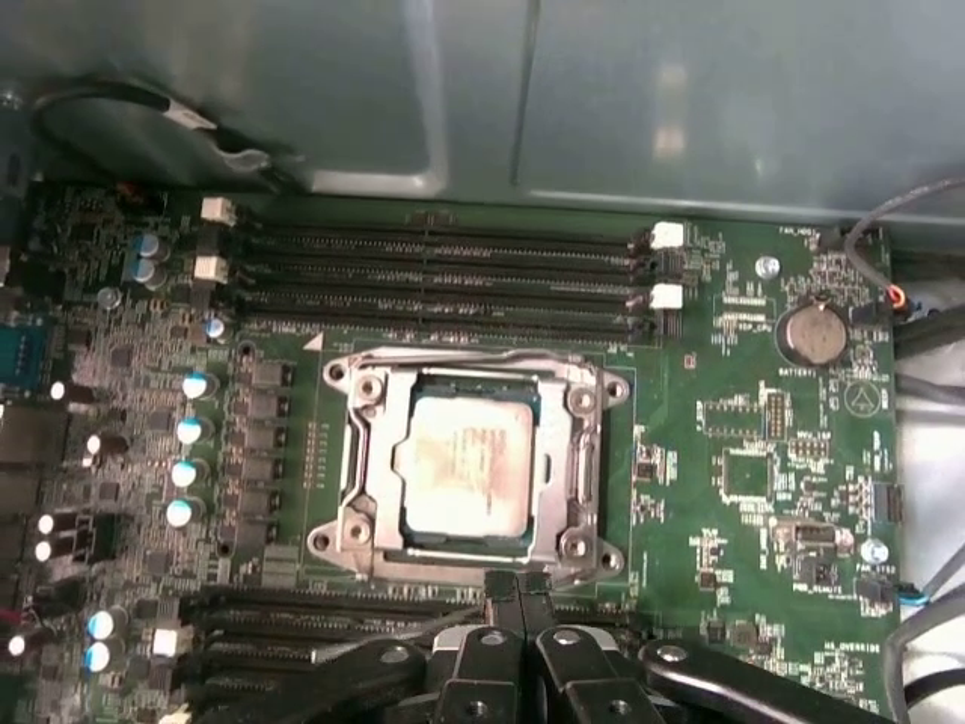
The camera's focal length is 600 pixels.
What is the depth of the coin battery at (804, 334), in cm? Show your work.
Physical size ~ 2.3 cm
Opposite edges: (775, 334), (848, 334)
Apparent size = 848 - 775 = 73 px
Distance from the camera = focal length * physical size / apparent size = 600 * 2.3 / 73 = 18.9 cm
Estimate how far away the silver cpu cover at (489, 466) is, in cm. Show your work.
Physical size ~ 8.3 cm
Opposite edges: (343, 460), (599, 471)
Apparent size = sqrt((599 - 343)**2 + (471 - 460)**2) = 256 px
Distance from the camera = focal length * physical size / apparent size = 600 * 8.3 / 256 = 19.5 cm
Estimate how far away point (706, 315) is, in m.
0.21
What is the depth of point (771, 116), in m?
0.15
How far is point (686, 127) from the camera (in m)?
0.16
